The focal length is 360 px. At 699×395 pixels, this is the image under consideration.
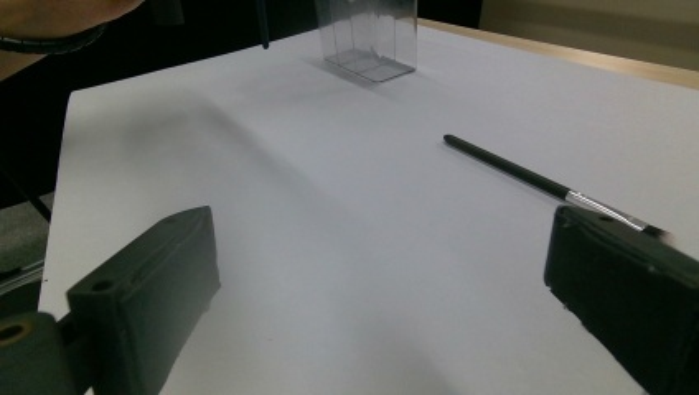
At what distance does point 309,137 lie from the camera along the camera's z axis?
1.041ft

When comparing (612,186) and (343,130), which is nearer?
(612,186)

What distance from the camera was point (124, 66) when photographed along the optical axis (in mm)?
886

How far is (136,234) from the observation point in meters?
0.240

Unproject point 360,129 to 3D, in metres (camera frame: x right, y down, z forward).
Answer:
(0.011, -0.061, 0.318)

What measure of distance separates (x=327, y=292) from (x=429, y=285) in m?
0.052

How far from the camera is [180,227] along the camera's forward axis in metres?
0.068

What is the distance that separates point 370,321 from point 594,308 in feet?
0.355

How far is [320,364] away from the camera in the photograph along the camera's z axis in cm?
15.6

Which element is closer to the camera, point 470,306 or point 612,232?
point 612,232

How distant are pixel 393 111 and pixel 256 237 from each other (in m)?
0.187

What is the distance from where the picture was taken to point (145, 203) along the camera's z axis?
0.879ft

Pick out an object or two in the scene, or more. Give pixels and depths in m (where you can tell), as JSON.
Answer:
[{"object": "clear box", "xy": [368, 38]}, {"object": "thin black brush", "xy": [544, 183], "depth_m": 0.224}]

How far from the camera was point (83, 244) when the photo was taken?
23.8 centimetres

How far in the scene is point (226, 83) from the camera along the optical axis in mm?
452

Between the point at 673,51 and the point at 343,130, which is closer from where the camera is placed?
the point at 343,130

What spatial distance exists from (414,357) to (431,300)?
0.031m

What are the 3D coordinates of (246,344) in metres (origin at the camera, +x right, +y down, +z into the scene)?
(-0.047, 0.069, 0.167)
